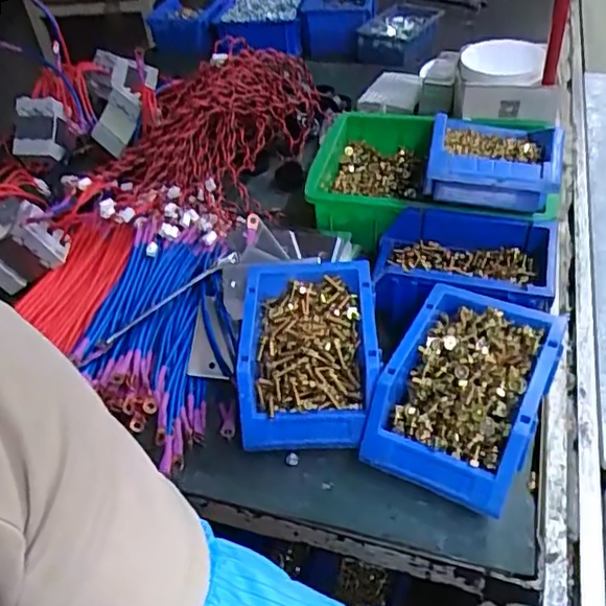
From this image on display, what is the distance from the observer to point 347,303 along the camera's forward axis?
51.6 cm

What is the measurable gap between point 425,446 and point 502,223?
0.234m

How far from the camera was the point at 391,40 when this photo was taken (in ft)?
3.065

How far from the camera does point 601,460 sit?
1.611ft

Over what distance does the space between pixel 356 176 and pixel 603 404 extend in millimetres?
348

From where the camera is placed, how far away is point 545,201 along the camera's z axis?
1.803 feet

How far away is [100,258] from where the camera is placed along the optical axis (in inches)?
26.02

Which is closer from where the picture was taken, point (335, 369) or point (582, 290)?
point (335, 369)

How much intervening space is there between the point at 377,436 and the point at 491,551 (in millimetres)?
108

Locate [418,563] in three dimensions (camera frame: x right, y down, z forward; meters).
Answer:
(0.080, 0.182, 0.431)

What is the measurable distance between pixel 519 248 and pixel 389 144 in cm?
21.5

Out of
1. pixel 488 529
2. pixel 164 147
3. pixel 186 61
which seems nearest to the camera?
pixel 488 529

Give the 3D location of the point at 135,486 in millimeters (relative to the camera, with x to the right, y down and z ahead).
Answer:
(-72, 79, 265)

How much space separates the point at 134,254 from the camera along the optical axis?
633 mm

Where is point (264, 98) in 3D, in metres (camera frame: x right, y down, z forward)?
(-0.044, -0.238, 0.719)

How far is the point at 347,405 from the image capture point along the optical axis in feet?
1.535

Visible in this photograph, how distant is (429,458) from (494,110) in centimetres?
44.2

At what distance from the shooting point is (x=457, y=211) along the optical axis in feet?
1.886

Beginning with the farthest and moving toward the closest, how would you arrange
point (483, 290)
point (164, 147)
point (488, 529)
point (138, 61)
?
1. point (138, 61)
2. point (164, 147)
3. point (483, 290)
4. point (488, 529)

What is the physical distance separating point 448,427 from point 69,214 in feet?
1.404

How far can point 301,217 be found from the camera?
27.41 inches

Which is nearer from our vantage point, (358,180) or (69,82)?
(358,180)
